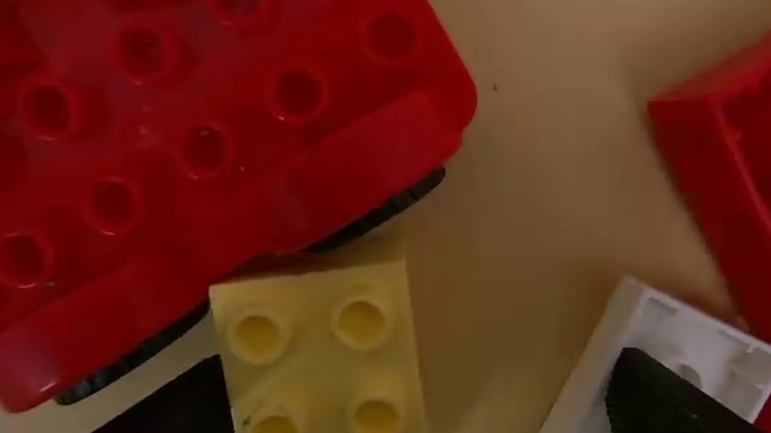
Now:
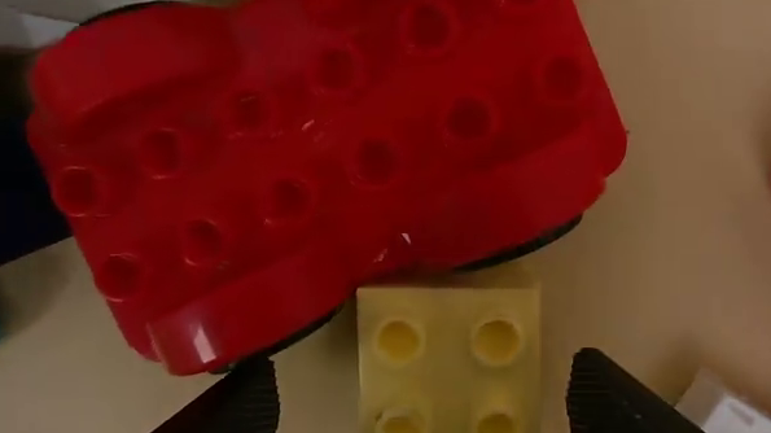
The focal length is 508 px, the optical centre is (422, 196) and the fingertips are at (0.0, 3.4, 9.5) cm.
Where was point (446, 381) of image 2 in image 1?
[315, 372]
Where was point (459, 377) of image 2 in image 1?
[328, 367]
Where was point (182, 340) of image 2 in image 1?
[9, 372]
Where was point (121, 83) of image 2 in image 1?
out of view
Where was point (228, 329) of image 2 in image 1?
[62, 353]
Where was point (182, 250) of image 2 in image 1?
[1, 272]
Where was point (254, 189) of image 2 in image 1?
[74, 196]
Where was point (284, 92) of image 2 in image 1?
[93, 85]
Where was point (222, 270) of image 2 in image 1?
[50, 288]
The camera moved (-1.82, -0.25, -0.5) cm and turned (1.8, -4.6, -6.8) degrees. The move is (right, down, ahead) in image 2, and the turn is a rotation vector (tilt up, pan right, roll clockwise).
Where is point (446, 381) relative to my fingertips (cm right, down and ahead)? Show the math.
Same point in image 1: (315, 372)
Lens distortion: small
Corrected for the turn = (315, 372) rotated by (-1.8, 4.6, 6.8) degrees = (335, 376)
Parallax in x = 335 − 446 = -111 px
Pixels from centre = 335 − 422 = -87 px
Depth = (focal length × move right − pixels from centre × move ahead) / parallax = (508 × (-1.82) − (-87) × (-0.5)) / (-111) = (-924.56 − 43.5) / (-111) = -968.06 / (-111) = 8.7 cm
Right of the camera = (x − centre x) × depth / focal length = (446 − 422) × 8.7 / 508 = 0.4 cm
Down from the camera = (y − centre y) × depth / focal length = (381 − 196) × 8.7 / 508 = 3.2 cm
Offset = (right, down, depth) − fingertips = (0.4, 3.2, 8.7) − (0.0, 3.4, 9.5) = (0.4, -0.2, -0.8) cm
Between the fingers? yes
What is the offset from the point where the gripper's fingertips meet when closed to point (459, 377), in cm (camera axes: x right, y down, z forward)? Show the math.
Same point in image 1: (328, 367)
Lens distortion: small
Corrected for the turn = (328, 367) rotated by (-1.8, 4.6, 6.8) degrees = (348, 373)
Parallax in x = 348 − 459 = -111 px
Pixels from centre = 348 − 422 = -74 px
Depth = (focal length × move right − pixels from centre × move ahead) / parallax = (508 × (-1.82) − (-74) × (-0.5)) / (-111) = (-924.56 − 37) / (-111) = -961.56 / (-111) = 8.7 cm
Right of the camera = (x − centre x) × depth / focal length = (459 − 422) × 8.7 / 508 = 0.6 cm
Down from the camera = (y − centre y) × depth / focal length = (377 − 196) × 8.7 / 508 = 3.1 cm
Offset = (right, down, depth) − fingertips = (0.6, 3.1, 8.7) − (0.0, 3.4, 9.5) = (0.6, -0.3, -0.8) cm
Between the fingers? yes
